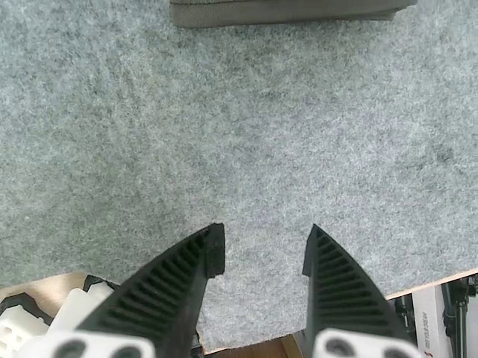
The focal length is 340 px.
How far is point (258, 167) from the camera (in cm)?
22.4
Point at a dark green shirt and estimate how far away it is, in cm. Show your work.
Position in the image: (283, 12)
Opposite edges: (171, 14), (394, 14)
Size in the image = 394 − 171 = 223 px
Physical size ≈ 12.9 cm
Distance from the camera = focal length × physical size ÷ size in the image = 340 × 12.9 ÷ 223 = 19.7 cm
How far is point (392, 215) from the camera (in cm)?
24.9
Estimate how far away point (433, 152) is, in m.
0.24
